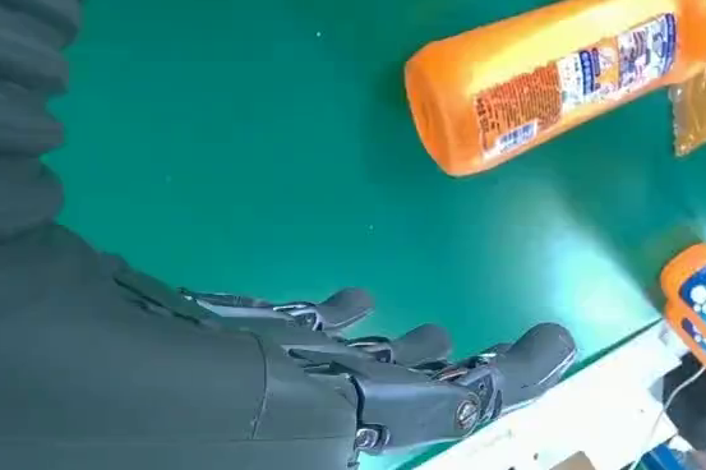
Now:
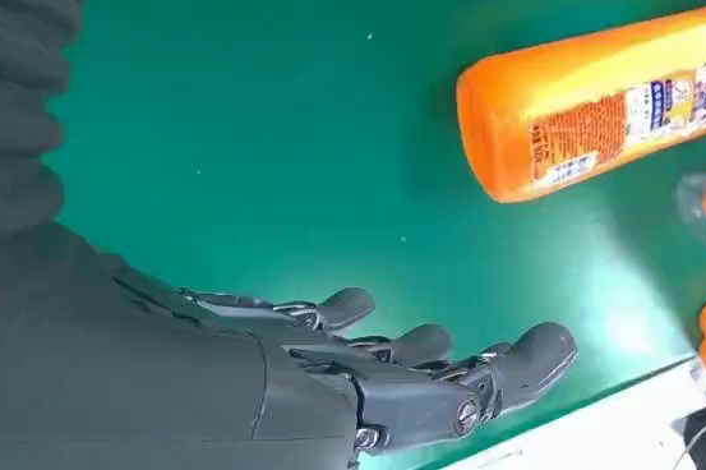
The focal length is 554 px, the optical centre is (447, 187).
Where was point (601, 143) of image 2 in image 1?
[541, 111]
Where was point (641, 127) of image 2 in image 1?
[575, 92]
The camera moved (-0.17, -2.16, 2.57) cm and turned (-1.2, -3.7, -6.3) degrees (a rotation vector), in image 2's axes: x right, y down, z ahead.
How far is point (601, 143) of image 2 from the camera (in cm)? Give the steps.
Same point in image 1: (541, 111)
Lens distortion: small
Corrected for the turn = (541, 111) rotated by (1.2, 3.7, 6.3) degrees = (587, 111)
Parallax in y = 111 − 143 = -32 px
Pixels from centre = 111 − 187 = -76 px
Depth = (focal length × move down − pixels from centre × move ahead) ÷ parallax = (554 × (-2.16) − (-76) × 2.57) ÷ (-32) = (-1196.64 − (-195.32)) ÷ (-32) = -1001.32 ÷ (-32) = 31.3 cm
